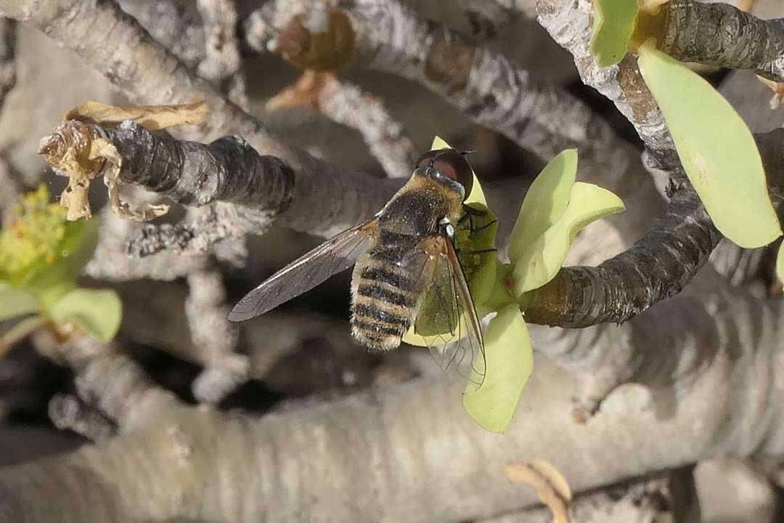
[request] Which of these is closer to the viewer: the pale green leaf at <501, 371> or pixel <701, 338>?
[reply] The pale green leaf at <501, 371>
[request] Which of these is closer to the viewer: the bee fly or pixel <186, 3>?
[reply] The bee fly
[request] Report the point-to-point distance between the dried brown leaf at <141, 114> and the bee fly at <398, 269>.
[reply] 1.8 centimeters
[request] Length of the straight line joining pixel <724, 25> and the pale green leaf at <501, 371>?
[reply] 2.2 centimeters
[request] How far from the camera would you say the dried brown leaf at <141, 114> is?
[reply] 7.1 centimeters
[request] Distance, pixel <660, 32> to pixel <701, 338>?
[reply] 4.4 centimeters
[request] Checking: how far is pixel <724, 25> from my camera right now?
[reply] 6.6 centimeters
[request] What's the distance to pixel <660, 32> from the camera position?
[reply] 6.4 centimeters
